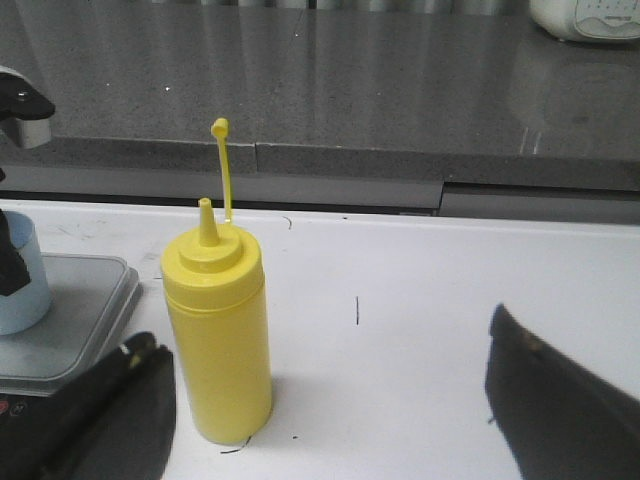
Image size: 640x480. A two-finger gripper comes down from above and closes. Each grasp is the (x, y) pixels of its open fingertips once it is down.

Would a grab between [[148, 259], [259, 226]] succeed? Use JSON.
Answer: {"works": true}

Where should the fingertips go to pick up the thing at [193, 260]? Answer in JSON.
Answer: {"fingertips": [[135, 265], [271, 222]]}

